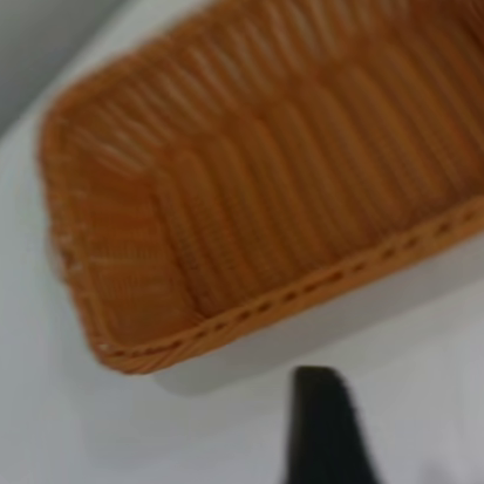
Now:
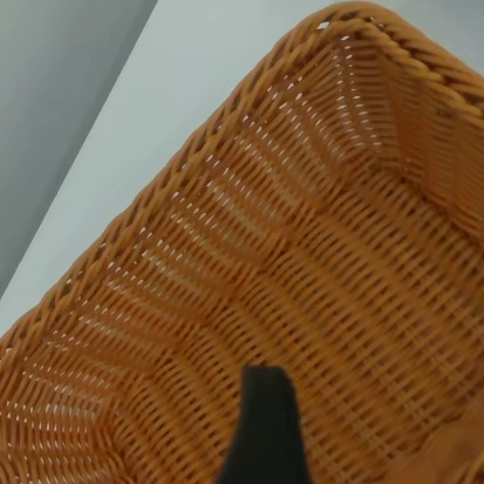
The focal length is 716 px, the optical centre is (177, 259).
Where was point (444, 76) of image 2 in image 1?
out of view
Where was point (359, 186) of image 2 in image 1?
[426, 23]
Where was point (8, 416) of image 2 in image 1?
[77, 140]
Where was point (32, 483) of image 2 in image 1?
[90, 188]
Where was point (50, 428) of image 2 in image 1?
[106, 163]
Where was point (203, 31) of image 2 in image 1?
out of view
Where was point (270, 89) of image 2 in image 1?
out of view
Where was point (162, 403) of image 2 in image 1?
[201, 171]
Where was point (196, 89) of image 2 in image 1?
out of view
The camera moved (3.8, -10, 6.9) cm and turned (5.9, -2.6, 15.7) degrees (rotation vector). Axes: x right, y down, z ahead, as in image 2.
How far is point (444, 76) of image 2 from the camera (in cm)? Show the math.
In image 1: out of view, so can't triangulate
Depth ≈ 30.3 cm
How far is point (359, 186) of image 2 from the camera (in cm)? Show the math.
In image 1: (426, 23)
Lens distortion: small
Without the rotation = (426, 23) rotated by (-5.9, 2.6, -15.7) degrees = (391, 38)
Parallax in y = 38 - 186 = -148 px
Pixels from centre = 38 - 259 = -221 px
Depth = (focal length · move down - pixels from centre · move ahead) / parallax = (716 · (-10) - (-221) · 6.9) / (-148) = (-7160 - (-1524.9)) / (-148) = -5635.1 / (-148) = 38.1 cm
